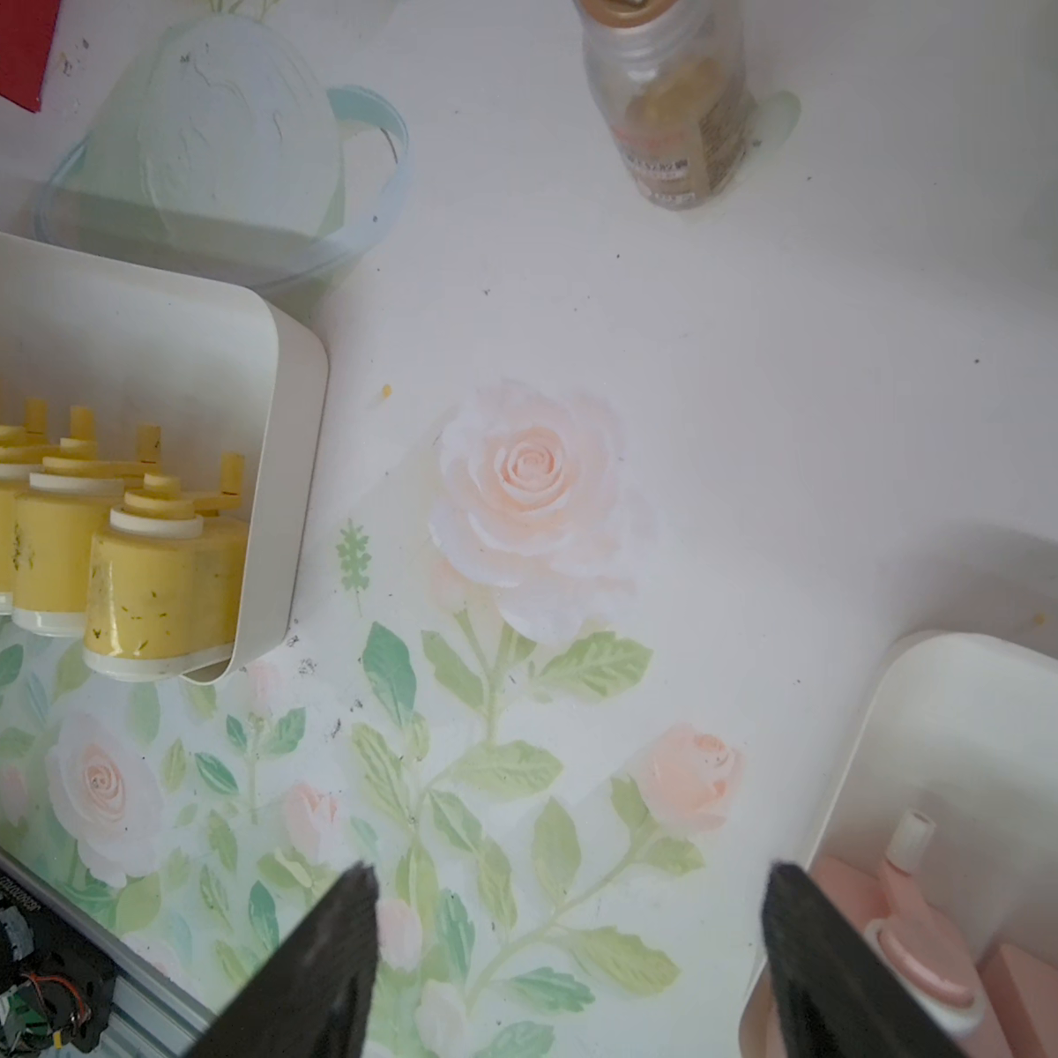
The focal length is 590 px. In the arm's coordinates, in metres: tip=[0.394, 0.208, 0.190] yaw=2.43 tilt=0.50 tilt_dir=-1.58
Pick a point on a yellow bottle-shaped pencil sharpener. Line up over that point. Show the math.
Yellow bottle-shaped pencil sharpener: pixel (166, 548)
Spot straight below the gripper: (707, 640)
Gap right in the image ≈ -0.226 m
Gap up in the image ≈ 0.036 m
Image right, in the arm's axes = (cos(yaw), sin(yaw)) = (cos(2.43), sin(2.43)) = (-0.757, 0.653)
Image up, in the arm's axes = (-sin(yaw), cos(yaw)) = (-0.653, -0.757)
Move = gap right × image right + gap up × image up = -0.226 × (-0.757, 0.653) + 0.036 × (-0.653, -0.757) = (0.148, -0.175) m
New position = tip + move = (0.394, 0.208) + (0.148, -0.175) = (0.542, 0.033) m
Length of the move = √(0.148² + (-0.175)²) = 0.229 m
Lined up before moving (within 0.02 m)? 0.229 ≥ 0.02, so no
